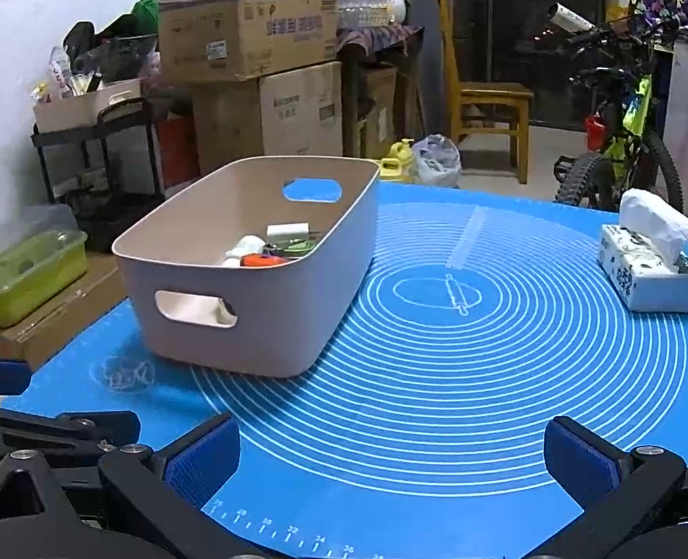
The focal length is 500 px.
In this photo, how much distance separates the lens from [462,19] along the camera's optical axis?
2.743 meters

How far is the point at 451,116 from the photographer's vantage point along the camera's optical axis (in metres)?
2.176

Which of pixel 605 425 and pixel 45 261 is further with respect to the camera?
pixel 45 261

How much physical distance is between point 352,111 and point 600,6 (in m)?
2.138

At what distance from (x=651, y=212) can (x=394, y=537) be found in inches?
17.68

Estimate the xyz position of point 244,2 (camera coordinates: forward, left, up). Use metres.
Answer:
(1.027, 0.243, 0.636)

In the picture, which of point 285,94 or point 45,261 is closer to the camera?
point 45,261

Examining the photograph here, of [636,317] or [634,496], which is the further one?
[636,317]

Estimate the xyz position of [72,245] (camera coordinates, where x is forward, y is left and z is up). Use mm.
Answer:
(1103, 661, 89)

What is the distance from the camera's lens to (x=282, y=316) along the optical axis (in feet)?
1.304

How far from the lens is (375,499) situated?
32.3cm

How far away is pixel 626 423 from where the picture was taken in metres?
0.354

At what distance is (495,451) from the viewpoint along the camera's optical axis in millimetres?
350

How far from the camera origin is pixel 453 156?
2092 mm

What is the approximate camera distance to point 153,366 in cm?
46.8

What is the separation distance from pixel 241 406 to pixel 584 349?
0.323 m

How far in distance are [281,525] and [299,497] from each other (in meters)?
0.026

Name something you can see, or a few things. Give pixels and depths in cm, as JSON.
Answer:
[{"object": "beige plastic bin", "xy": [280, 330], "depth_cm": 40.5}, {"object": "tissue box", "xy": [649, 269], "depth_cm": 47.2}, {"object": "blue mat", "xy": [470, 344], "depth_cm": 46.9}]
